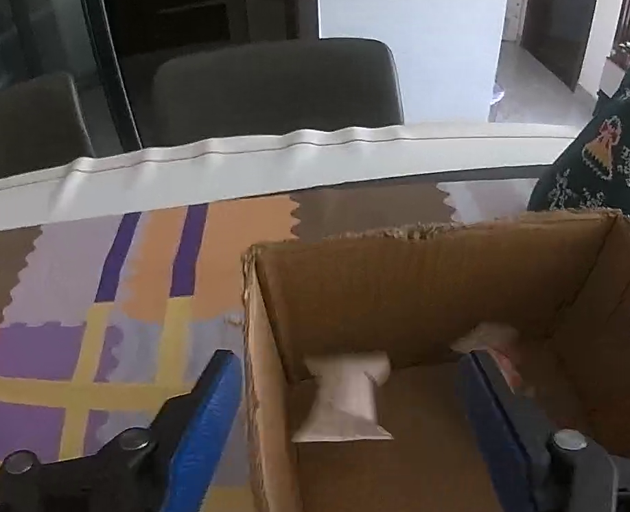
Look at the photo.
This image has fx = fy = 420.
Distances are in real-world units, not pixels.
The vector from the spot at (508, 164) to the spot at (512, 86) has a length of 227.3 cm.
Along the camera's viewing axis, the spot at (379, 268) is 22.2 cm out.
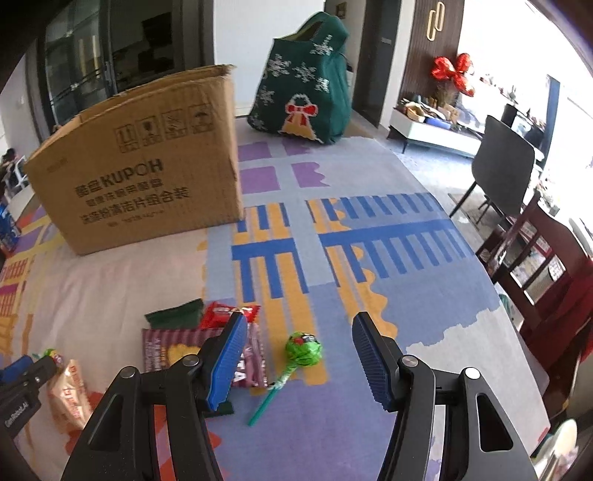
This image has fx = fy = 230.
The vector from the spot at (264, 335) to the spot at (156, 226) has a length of 15.4 cm.
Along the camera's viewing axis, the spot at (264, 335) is 16.3 cm out.
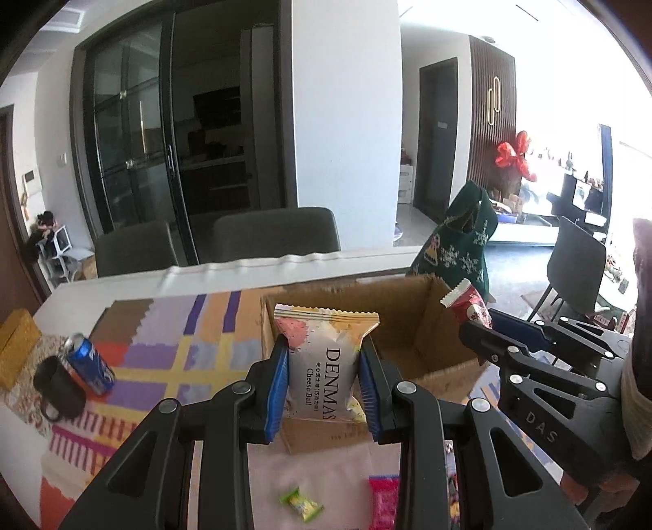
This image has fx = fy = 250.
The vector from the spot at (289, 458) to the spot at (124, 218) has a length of 188.1 cm.
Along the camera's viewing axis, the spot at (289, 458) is 25.0 cm out.
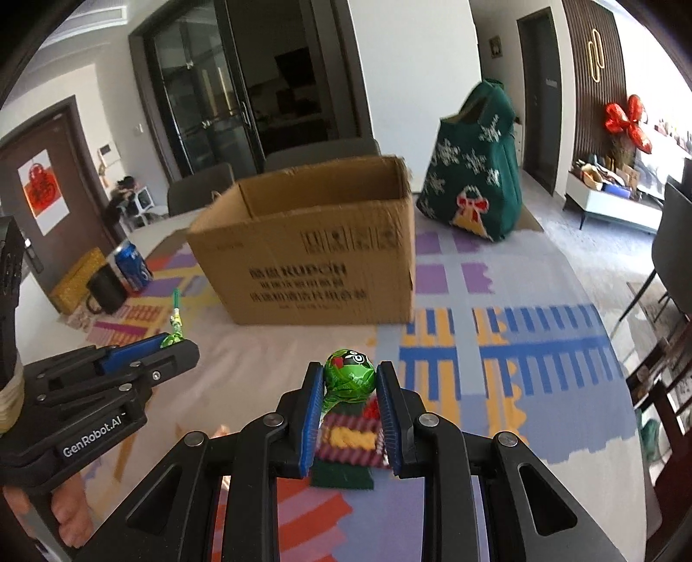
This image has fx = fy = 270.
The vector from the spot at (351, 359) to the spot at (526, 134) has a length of 367.3 cm.
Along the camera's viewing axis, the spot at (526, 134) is 227.9 cm out.
